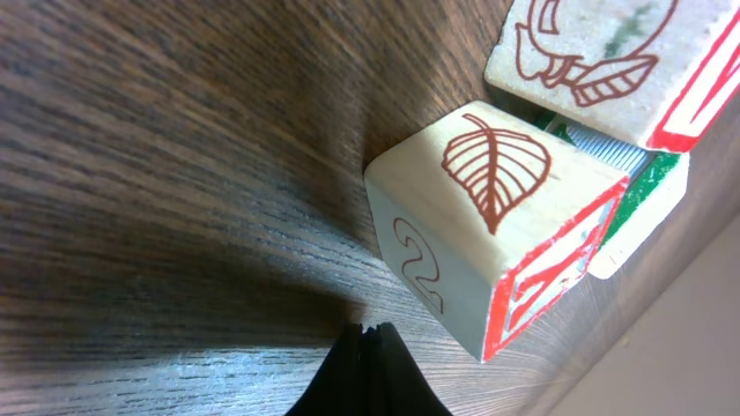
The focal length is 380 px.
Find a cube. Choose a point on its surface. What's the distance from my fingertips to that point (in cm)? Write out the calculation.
Where the fingertips would meet: at (367, 341), depth: about 9.5 cm
Cube: at (494, 201), depth: about 5.4 cm
Ahead = object depth - fingertip depth = 5.4 - 9.5 = -4.1 cm
Right of the fingertips: about 1.9 cm
Down from the fingertips: about -3.5 cm
Total distance = sqrt(ahead^2 + right^2 + down^2) = sqrt((-4.1)^2 + 1.9^2 + (-3.5)^2) = 5.7 cm
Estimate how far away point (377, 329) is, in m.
0.088
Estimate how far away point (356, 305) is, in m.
0.089
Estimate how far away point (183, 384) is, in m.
0.069
